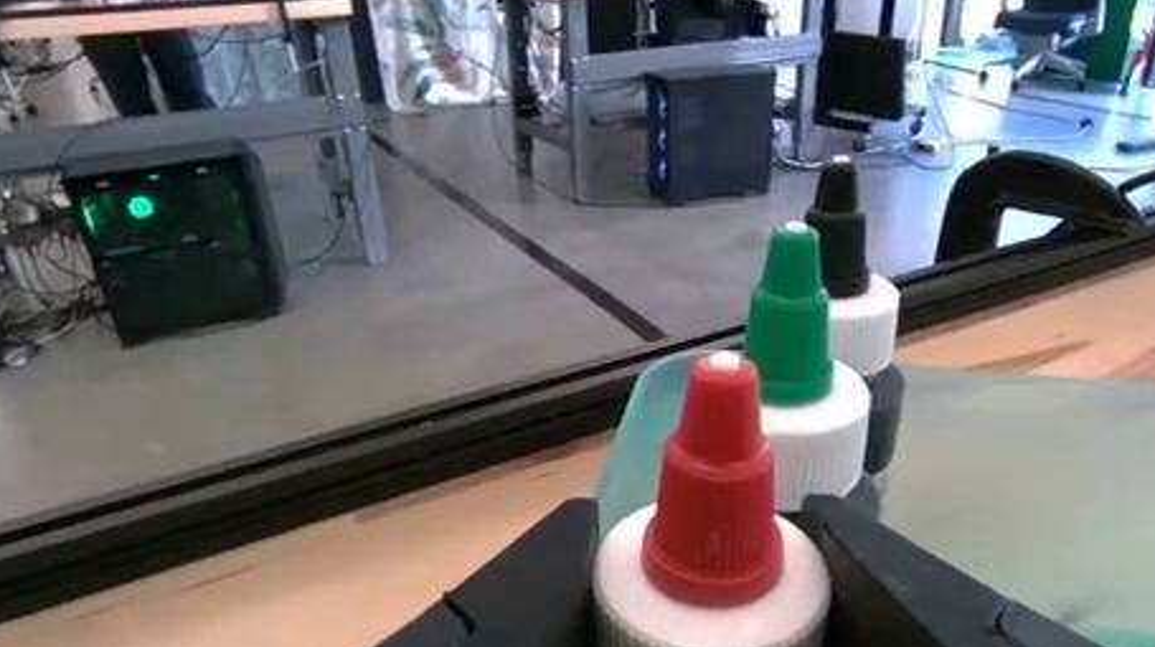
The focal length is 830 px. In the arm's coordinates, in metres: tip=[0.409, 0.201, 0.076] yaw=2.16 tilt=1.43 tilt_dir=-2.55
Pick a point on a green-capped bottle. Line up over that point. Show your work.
Green-capped bottle: at (793, 353)
Where the gripper would land: below the picture
Error right in the picture ≈ 0.014 m
Error up in the picture ≈ 0.022 m
Picture right, in the arm's axes = (cos(yaw), sin(yaw)) = (cos(2.16), sin(2.16)) = (-0.556, 0.831)
Picture up, in the arm's axes = (-sin(yaw), cos(yaw)) = (-0.831, -0.556)
Move = error right × picture right + error up × picture up = 0.014 × (-0.556, 0.831) + 0.022 × (-0.831, -0.556) = (-0.026, -0.001) m
Target = tip + move = (0.409, 0.201) + (-0.026, -0.001) = (0.383, 0.200) m
Distance to move = √((-0.026)² + (-0.001)²) = 0.026 m
Lined up before the move (within 0.02 m)? 0.026 ≥ 0.02, so no
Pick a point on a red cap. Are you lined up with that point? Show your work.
Red cap: at (709, 478)
Where the gripper would land: below the picture
Error right in the picture ≈ -0.003 m
Error up in the picture ≈ -0.022 m, ignoring height (the point only appears above the landing spot because of the viewpoint)
Picture right, in the arm's axes = (cos(yaw), sin(yaw)) = (cos(2.16), sin(2.16)) = (-0.556, 0.831)
Picture up, in the arm's axes = (-sin(yaw), cos(yaw)) = (-0.831, -0.556)
Move = error right × picture right + error up × picture up = -0.003 × (-0.556, 0.831) + (-0.022) × (-0.831, -0.556) = (0.020, 0.010) m
Target = tip + move = (0.409, 0.201) + (0.020, 0.010) = (0.429, 0.211) m
Distance to move = √(0.020² + 0.010²) = 0.022 m
Lined up (within 0.02 m)? 0.022 ≥ 0.02, so no
